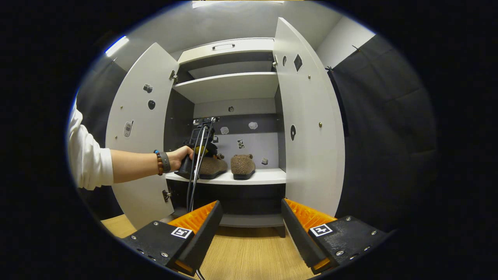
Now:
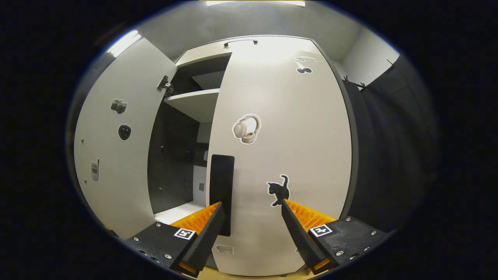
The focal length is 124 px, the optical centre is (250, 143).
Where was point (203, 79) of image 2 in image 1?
[196, 72]
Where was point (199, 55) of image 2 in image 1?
[193, 56]
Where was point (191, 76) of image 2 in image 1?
[187, 71]
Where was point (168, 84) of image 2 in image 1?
[175, 76]
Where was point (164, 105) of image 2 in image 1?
[172, 90]
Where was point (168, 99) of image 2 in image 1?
[175, 86]
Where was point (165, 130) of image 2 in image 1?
[174, 106]
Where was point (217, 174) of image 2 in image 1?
moved
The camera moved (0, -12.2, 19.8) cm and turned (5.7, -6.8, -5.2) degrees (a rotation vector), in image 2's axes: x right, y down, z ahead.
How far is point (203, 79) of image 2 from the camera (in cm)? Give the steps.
In image 1: (196, 72)
Lens distortion: too large to triangulate
Depth ≈ 42.3 cm
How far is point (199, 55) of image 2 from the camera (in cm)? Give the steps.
In image 1: (193, 56)
Lens distortion: too large to triangulate
Depth ≈ 29.9 cm
